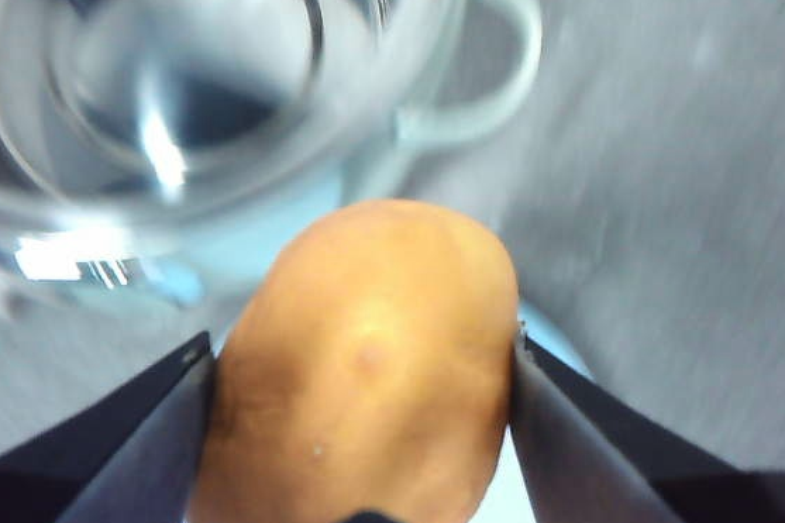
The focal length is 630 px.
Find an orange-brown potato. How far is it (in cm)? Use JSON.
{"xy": [365, 377], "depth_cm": 10.2}
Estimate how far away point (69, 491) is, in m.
0.074
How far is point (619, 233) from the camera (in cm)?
32.1
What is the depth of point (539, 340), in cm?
29.6
